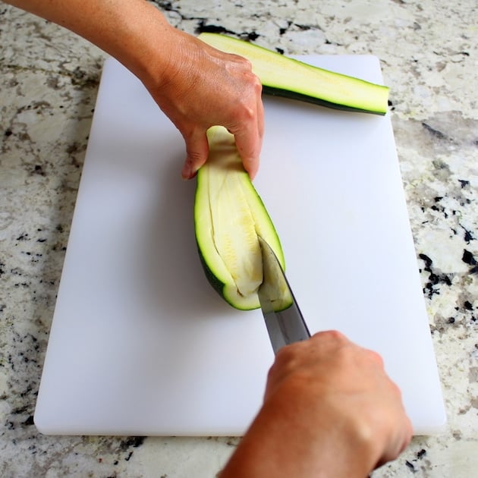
1. What would the zucchini at pixel (305,78) measure tip to tip?
a) 19.1 cm b) 12.0 cm c) 4.7 cm d) 7.5 cm
a)
2. How much is the width of the knife?
a) 5.0 cm b) 2.7 cm
b)
3. What does the white plastic cutting board measure across?
a) 32.3 cm b) 17.9 cm
a)
4. Range to the zucchini at pixel (305,78)?
a) 166.8 cm b) 87.0 cm
b)
5. Estimate how far from the lens the white plastic cutting board is.
a) 143.1 cm b) 77.4 cm
b)
